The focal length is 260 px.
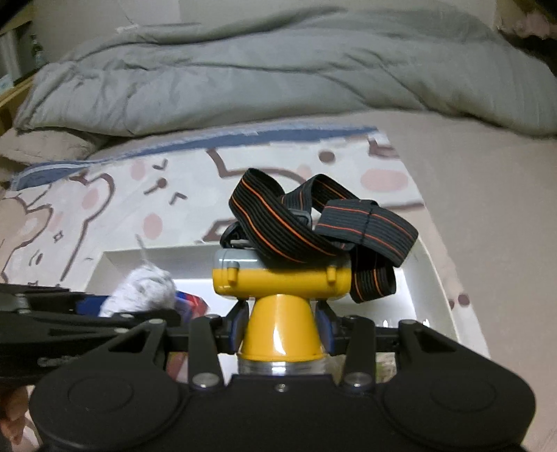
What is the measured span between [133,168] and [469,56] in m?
0.877

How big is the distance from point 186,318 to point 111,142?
634 millimetres

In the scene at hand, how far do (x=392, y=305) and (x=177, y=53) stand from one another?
75.5 centimetres

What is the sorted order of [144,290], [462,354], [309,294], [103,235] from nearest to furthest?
[462,354]
[309,294]
[144,290]
[103,235]

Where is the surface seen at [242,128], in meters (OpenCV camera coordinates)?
(-0.083, -0.226, 0.476)

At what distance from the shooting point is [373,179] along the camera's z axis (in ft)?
1.057

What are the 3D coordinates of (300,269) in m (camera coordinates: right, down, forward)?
(0.007, 0.013, 0.117)

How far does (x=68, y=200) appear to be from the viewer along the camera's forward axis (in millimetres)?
365

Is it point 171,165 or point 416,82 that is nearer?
point 171,165

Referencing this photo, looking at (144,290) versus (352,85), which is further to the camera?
(352,85)

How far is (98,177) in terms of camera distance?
0.369 meters

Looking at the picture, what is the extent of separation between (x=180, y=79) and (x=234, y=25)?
323mm

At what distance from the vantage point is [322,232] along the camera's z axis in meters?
0.112

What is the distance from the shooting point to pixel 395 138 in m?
0.426

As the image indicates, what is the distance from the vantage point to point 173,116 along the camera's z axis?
0.490 m

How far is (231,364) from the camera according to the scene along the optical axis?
178 mm

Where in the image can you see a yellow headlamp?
[282,278]

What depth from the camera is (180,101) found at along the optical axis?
1.574ft
